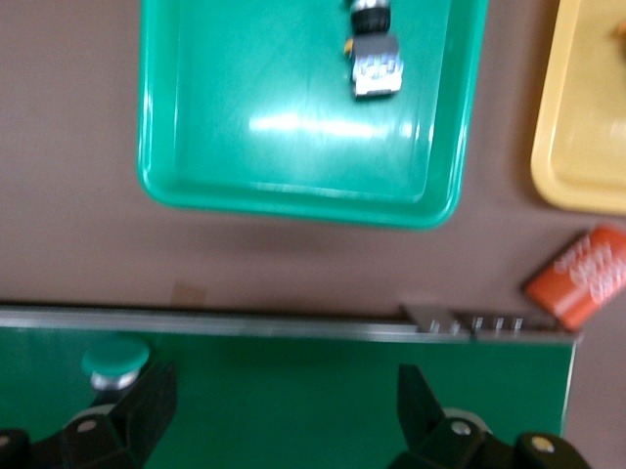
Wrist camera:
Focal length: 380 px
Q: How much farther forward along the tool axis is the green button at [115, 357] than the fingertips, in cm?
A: 9.5
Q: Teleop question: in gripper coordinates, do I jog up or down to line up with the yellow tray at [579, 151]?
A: up
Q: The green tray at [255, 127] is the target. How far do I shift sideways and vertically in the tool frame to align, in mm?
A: left 37, up 131
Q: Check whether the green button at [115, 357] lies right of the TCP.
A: no
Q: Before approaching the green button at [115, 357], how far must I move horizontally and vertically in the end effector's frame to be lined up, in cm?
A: left 12.7, down 3.6
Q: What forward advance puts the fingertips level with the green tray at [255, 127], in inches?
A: 6.4
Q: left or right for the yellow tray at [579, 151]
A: right
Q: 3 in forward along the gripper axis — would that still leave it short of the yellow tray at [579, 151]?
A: yes
